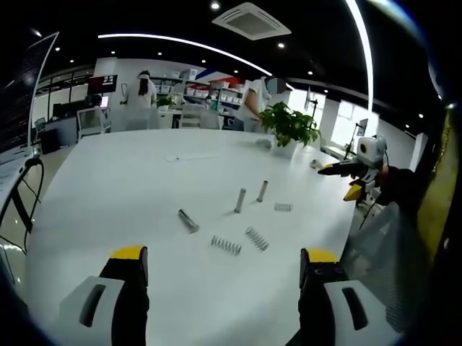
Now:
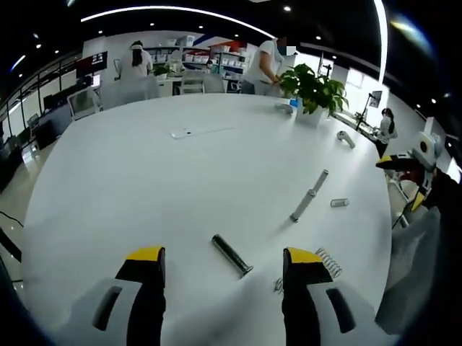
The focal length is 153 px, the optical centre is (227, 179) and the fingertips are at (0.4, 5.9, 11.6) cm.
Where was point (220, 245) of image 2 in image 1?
[183, 213]
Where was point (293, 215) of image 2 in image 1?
[236, 209]
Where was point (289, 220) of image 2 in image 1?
[232, 212]
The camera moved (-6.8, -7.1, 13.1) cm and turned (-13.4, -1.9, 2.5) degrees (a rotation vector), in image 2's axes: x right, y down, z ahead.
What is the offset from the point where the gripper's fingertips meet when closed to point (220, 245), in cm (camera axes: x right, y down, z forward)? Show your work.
Same point in image 1: (183, 213)
Lens distortion: small
With the camera's turn undone = (183, 213) rotated by (13.4, 1.9, -2.5) degrees = (190, 178)
Disparity in y = 178 − 245 = -67 px
Pixels from centre = 178 − 179 = -1 px
Depth = (focal length × move down − pixels from centre × move ahead) ÷ disparity = (153 × (-7.1) − (-1) × 13.1) ÷ (-67) = (-1086.3 − (-13.1)) ÷ (-67) = -1073.2 ÷ (-67) = 16.0 cm
Right of the camera ≈ -0.8 cm
Down from the camera ≈ 7.4 cm
From the fingertips = (right, down, depth) − fingertips = (-0.8, 7.4, 16.0) − (0.4, 5.9, 11.6) = (-1.2, 1.5, 4.4) cm
Is that point where the fingertips would close? no
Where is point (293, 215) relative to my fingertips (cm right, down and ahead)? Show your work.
Same point in image 1: (236, 209)
Lens distortion: too large to triangulate
Estimated depth ≈ 21.3 cm
Right of the camera ≈ 10.0 cm
Down from the camera ≈ 5.5 cm
From the fingertips = (right, down, depth) − fingertips = (10.0, 5.5, 21.3) − (0.4, 5.9, 11.6) = (9.6, -0.4, 9.7) cm
Is that point where the fingertips would close? no
